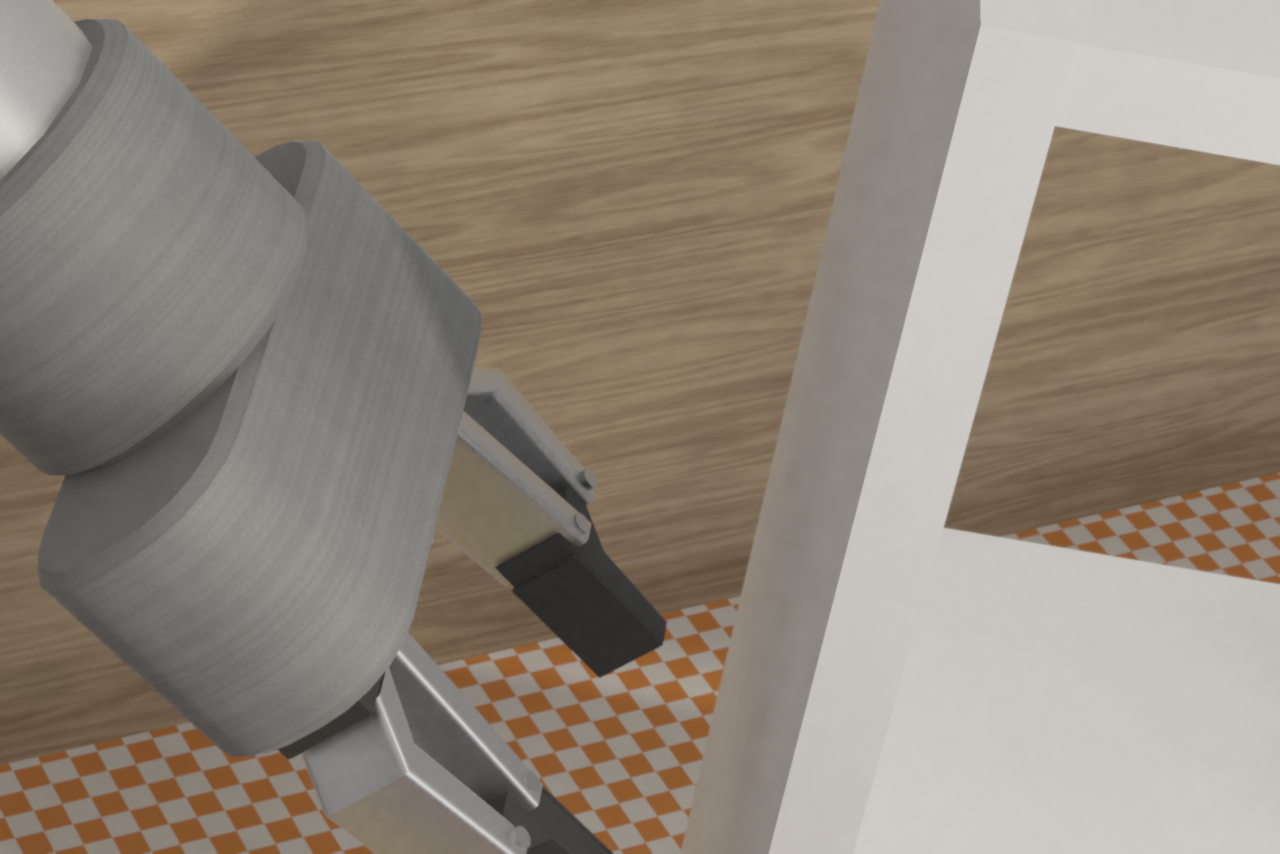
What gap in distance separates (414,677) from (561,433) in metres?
0.424

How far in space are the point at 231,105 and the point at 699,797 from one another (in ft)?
0.800

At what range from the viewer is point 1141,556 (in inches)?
46.03

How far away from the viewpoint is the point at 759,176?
1052 millimetres

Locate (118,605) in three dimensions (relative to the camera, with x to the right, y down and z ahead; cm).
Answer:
(-9.4, 3.2, 62.2)

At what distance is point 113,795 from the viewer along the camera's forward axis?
39.47 inches

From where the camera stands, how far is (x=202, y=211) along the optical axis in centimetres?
62.9

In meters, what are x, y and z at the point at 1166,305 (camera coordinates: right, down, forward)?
(0.180, -0.042, 1.185)

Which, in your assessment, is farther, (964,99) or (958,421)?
(958,421)

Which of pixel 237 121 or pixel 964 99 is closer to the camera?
pixel 964 99

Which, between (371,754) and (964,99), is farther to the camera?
(371,754)

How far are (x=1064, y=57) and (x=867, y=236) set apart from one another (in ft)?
0.395

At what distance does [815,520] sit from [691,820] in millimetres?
196

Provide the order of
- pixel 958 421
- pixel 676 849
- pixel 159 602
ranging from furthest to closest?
pixel 676 849, pixel 159 602, pixel 958 421

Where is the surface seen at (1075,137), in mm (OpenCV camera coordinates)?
(140, -93, 1109)

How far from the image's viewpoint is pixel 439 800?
0.648 meters

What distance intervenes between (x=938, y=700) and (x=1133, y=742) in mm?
42

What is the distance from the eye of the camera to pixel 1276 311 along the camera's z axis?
1.217 metres

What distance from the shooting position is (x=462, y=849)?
25.88 inches

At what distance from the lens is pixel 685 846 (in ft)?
2.760

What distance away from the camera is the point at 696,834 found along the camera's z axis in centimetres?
81.4

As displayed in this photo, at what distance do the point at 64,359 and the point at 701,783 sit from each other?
252mm

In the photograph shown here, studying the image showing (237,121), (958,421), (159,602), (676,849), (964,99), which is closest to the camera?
(964,99)
